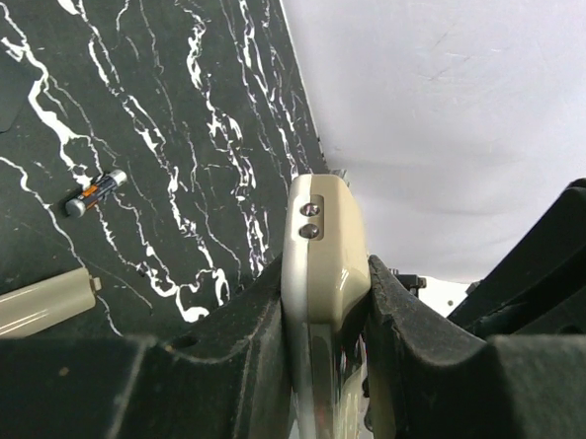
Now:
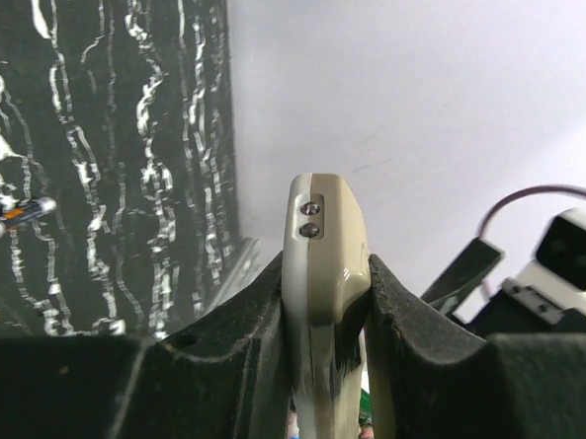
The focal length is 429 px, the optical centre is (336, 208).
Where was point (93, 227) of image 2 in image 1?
[172, 188]
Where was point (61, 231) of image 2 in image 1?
[142, 198]
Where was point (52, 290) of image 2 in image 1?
[149, 252]
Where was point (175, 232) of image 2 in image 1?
[255, 178]
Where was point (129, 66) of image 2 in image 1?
[168, 22]
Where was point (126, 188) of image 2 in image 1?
[195, 146]
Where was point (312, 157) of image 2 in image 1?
[385, 73]
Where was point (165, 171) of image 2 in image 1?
[231, 121]
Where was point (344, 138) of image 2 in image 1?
[414, 45]
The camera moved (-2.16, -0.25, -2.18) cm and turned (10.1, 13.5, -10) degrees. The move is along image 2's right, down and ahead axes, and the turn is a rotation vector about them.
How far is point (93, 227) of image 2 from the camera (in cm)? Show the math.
Match in image 1: (172, 188)
Lens distortion: small
With the camera's turn undone = (172, 188) rotated by (-10.1, -13.5, 10) degrees = (42, 225)
Parallax in x = 42 - 93 = -51 px
Pixels from centre = 42 - 336 = -294 px
Depth = (focal length * move right - pixels from centre * move ahead) / parallax = (429 * (-2.16) - (-294) * (-2.18)) / (-51) = (-926.64 - 640.92) / (-51) = -1567.56 / (-51) = 30.7 cm
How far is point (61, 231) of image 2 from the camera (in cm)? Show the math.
Match in image 1: (142, 198)
Lens distortion: small
With the camera's turn undone = (142, 198) rotated by (-10.1, -13.5, 10) degrees = (0, 229)
Parallax in x = 0 - 61 = -61 px
Pixels from centre = 0 - 336 = -336 px
Depth = (focal length * move right - pixels from centre * move ahead) / parallax = (429 * (-2.16) - (-336) * (-2.18)) / (-61) = (-926.64 - 732.48) / (-61) = -1659.12 / (-61) = 27.2 cm
